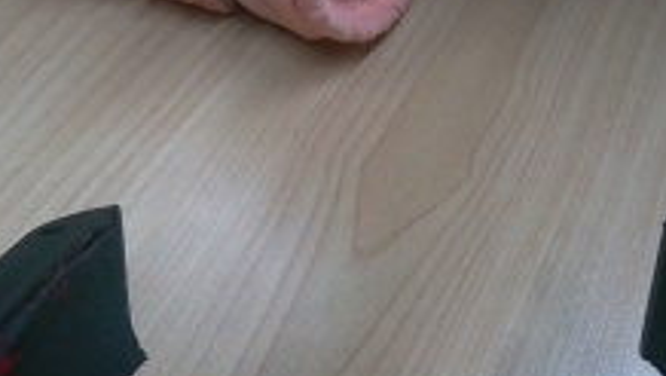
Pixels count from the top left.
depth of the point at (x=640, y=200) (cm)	15.0
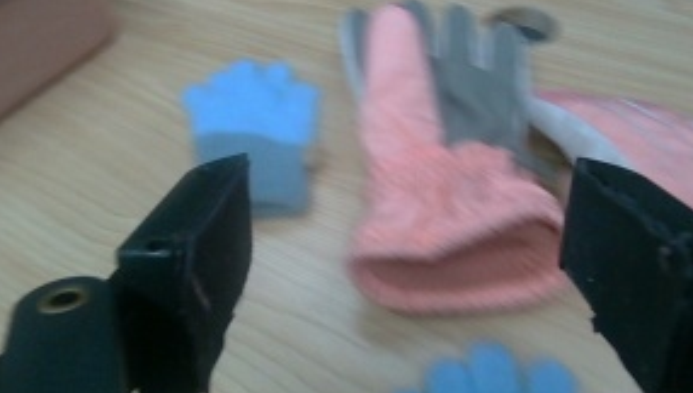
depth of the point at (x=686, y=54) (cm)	33.4
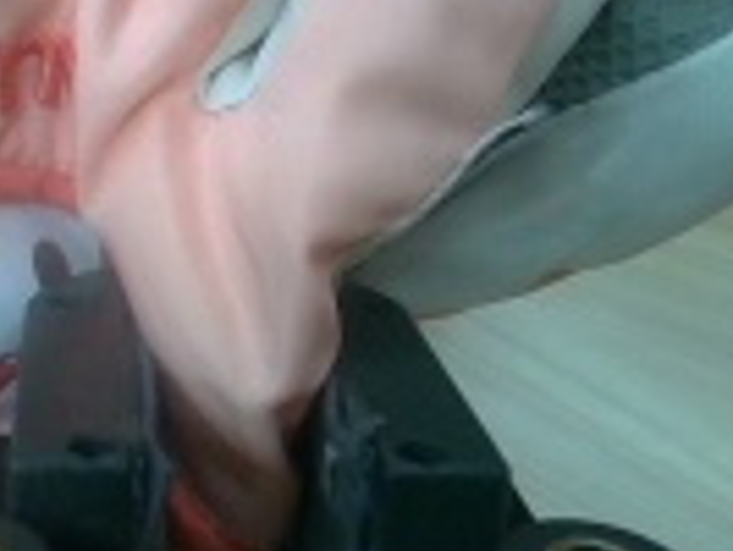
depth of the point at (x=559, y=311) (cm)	29.2
